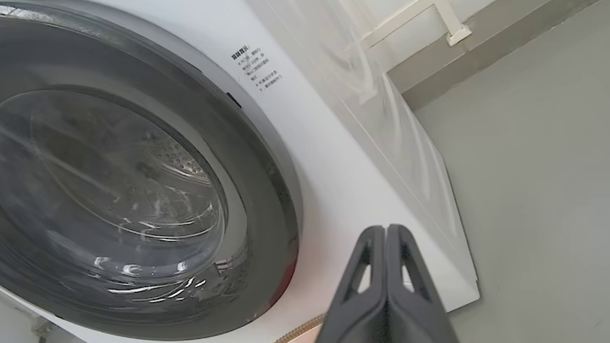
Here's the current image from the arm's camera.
**Pick the farther one: point (295, 216) or point (314, 26).**
Point (314, 26).

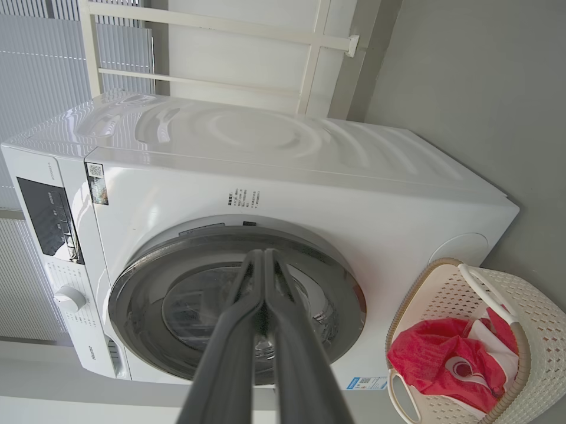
**Pick the farther one: point (280, 96) or point (532, 396).**
Point (280, 96).

